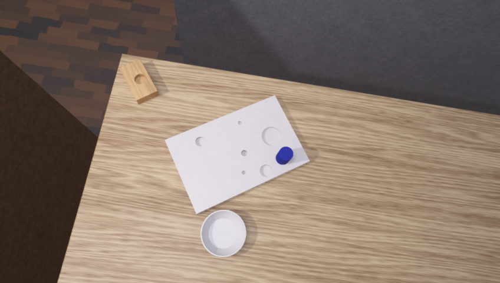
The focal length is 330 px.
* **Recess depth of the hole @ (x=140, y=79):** 0.008 meters
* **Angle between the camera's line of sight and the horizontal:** 72°
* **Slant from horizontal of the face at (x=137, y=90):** 0°
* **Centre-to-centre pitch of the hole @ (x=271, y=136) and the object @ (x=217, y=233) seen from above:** 0.181 meters
